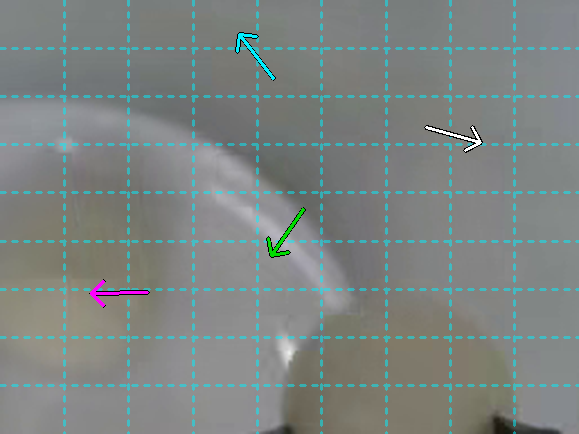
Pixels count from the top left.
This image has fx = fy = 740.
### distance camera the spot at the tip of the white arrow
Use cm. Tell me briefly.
Close to 45.9 centimetres.

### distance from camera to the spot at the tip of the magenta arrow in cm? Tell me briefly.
About 37.8 centimetres from the camera.

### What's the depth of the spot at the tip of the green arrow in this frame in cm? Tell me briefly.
39.0 centimetres or so.

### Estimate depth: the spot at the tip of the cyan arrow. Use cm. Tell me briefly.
Somewhere near 41.8 centimetres.

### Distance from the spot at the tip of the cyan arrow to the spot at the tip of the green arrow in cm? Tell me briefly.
Roughly 12.4 centimetres in a straight line.

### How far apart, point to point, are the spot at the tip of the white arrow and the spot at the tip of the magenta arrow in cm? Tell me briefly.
24.7 centimetres

